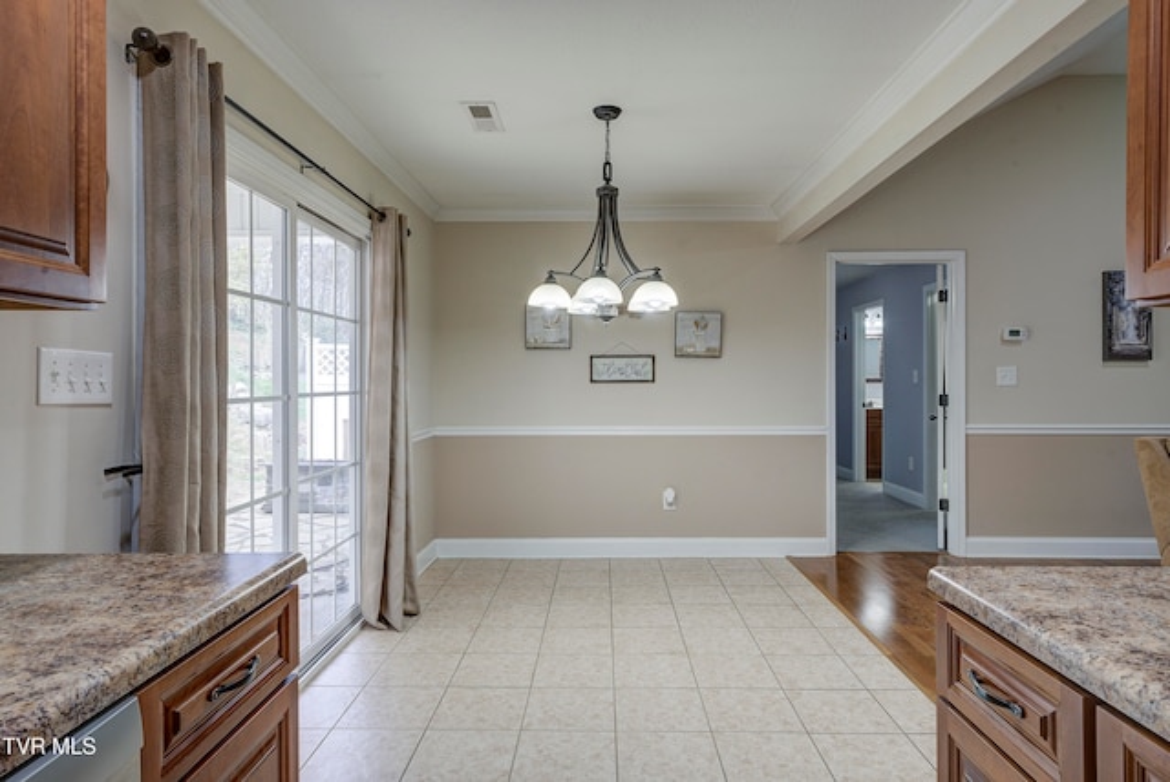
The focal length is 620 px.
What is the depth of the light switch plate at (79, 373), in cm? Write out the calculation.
Edges: (37, 376), (113, 376)
Actual size: about 17.1 cm
Apparent size = 113 - 37 = 76 px
Depth = focal length * actual size / apparent size = 620 * 17.1 / 76 = 139.5 cm
